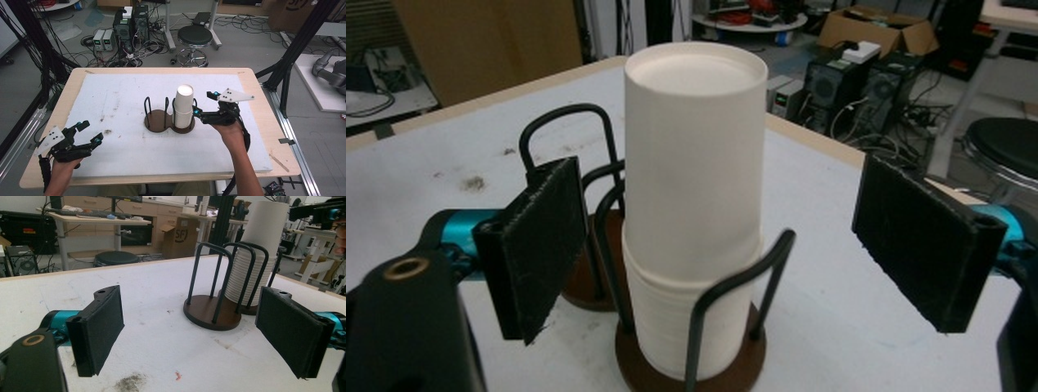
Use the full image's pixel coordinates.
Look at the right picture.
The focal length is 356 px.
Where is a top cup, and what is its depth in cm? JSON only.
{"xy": [696, 147], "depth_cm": 12.4}
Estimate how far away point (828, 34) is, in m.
2.55
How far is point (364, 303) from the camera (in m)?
0.05
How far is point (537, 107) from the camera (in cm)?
53.7
